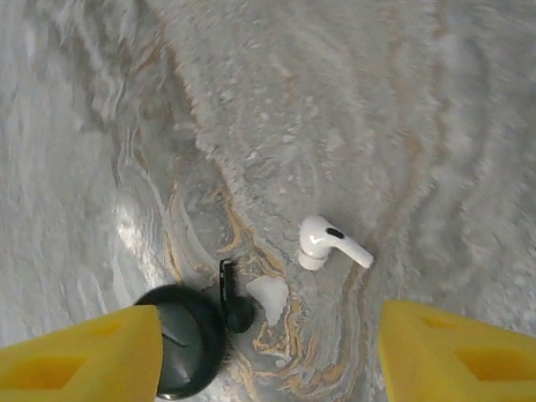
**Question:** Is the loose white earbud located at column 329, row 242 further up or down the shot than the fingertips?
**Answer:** Up.

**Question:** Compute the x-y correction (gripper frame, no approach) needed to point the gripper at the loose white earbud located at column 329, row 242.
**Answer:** Right by 2.6 centimetres and down by 3.9 centimetres.

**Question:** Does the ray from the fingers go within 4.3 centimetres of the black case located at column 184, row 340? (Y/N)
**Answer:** N.

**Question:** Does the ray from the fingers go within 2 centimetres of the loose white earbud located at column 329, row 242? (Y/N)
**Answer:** N.

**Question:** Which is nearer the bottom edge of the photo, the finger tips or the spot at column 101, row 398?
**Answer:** The spot at column 101, row 398.

